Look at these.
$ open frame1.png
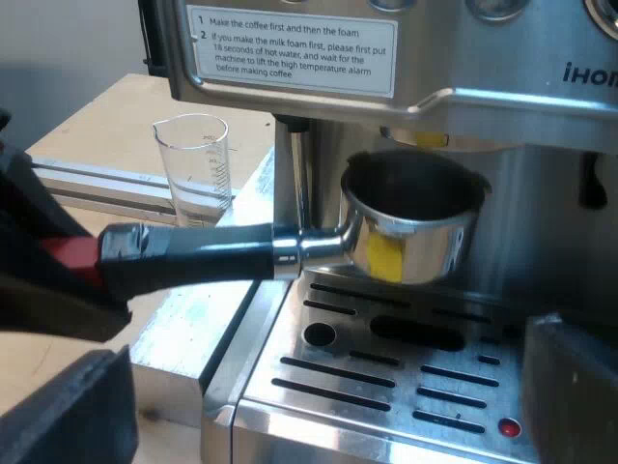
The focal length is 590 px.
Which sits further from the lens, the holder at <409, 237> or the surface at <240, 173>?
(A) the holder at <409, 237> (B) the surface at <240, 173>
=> (B) the surface at <240, 173>
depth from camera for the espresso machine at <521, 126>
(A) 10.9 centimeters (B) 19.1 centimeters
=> (B) 19.1 centimeters
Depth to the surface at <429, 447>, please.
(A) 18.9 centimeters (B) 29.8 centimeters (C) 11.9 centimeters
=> (B) 29.8 centimeters
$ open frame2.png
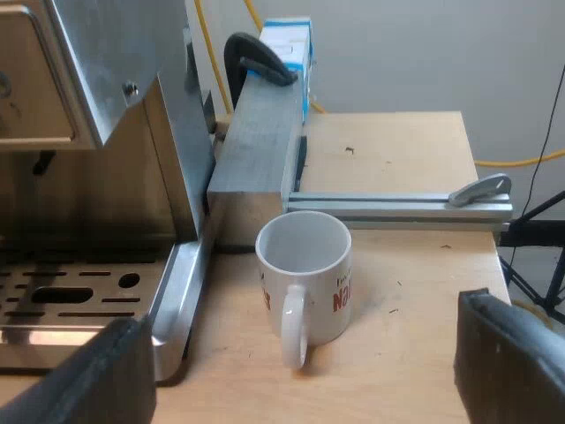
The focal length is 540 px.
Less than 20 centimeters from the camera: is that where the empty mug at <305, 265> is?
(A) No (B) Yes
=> (A) No
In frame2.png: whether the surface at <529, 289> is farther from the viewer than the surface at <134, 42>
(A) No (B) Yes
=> (B) Yes
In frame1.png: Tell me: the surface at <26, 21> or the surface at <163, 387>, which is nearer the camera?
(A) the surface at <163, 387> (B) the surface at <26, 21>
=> (A) the surface at <163, 387>
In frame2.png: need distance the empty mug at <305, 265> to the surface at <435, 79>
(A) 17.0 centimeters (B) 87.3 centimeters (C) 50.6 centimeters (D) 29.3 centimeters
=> (B) 87.3 centimeters
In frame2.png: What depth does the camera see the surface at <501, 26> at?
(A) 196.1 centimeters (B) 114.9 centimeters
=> (B) 114.9 centimeters
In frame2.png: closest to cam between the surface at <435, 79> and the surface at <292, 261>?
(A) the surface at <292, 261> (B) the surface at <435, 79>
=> (A) the surface at <292, 261>
